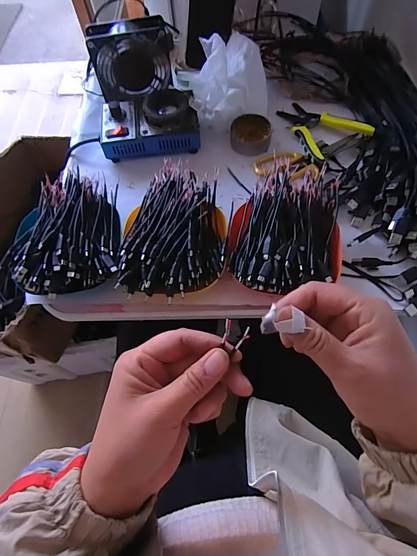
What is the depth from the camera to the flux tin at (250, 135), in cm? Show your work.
Edges: (250, 114), (250, 156)
Real size across the line of sight ≈ 6.8 cm
Apparent size = 156 − 114 = 42 px
Focal length ≈ 340 px
Depth = focal length × real size / apparent size = 340 × 6.8 / 42 = 55.0 cm
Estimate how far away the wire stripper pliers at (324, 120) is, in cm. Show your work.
Edges: (277, 111), (370, 137)
Real size across the line of sight ≈ 15.2 cm
Apparent size = √((370 − 277)² + (137 − 111)²) = 97 px
Depth = focal length × real size / apparent size = 340 × 15.2 / 97 = 53.3 cm
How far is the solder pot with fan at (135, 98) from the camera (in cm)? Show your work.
Edges: (132, 19), (152, 157)
Real size across the line of sight ≈ 21.7 cm
Apparent size = √((152 − 132)² + (157 − 19)²) = 139 px
Depth = focal length × real size / apparent size = 340 × 21.7 / 139 = 53.1 cm
